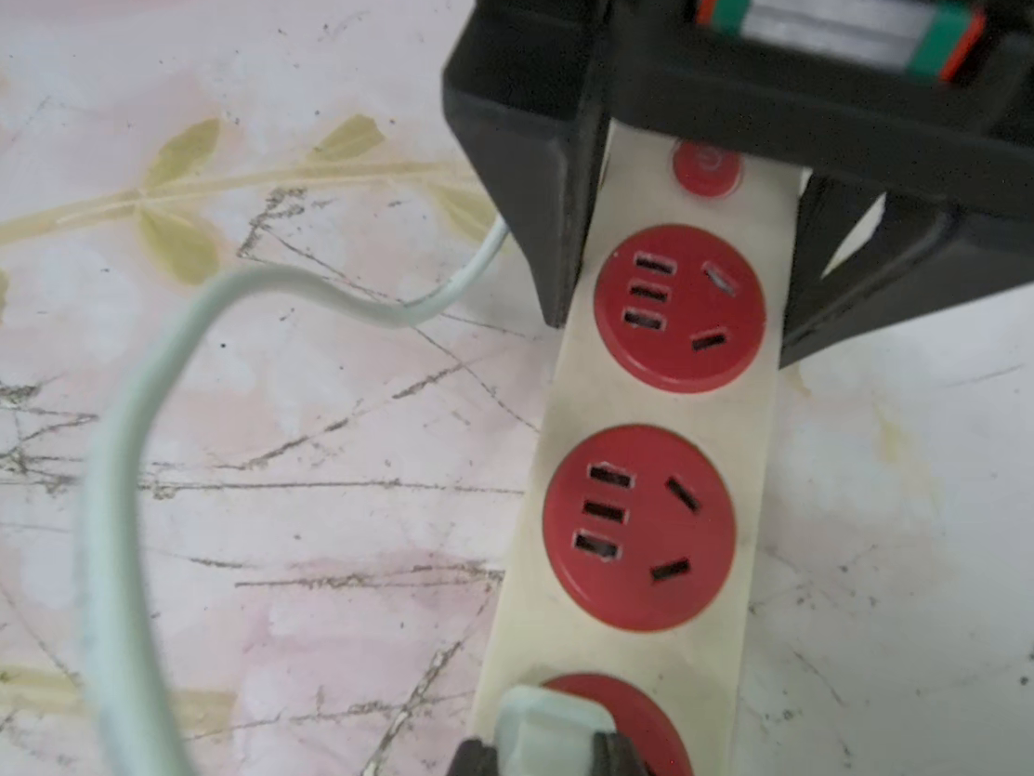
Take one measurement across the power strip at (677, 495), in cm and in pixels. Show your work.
Real size ≈ 4.7 cm
Edge pixels: (532, 464), (760, 513)
Apparent size = sqrt((760 - 532)^2 + (513 - 464)^2) = 233 px
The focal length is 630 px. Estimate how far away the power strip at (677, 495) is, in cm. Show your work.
Depth = focal length * real size / apparent size = 630 * 4.7 / 233 = 12.7 cm
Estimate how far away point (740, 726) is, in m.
0.141
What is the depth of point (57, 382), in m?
0.162
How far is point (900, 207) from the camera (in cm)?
10.2
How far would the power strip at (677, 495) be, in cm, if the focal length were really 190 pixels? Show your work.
Depth = focal length * real size / apparent size = 190 * 4.7 / 233 = 3.8 cm
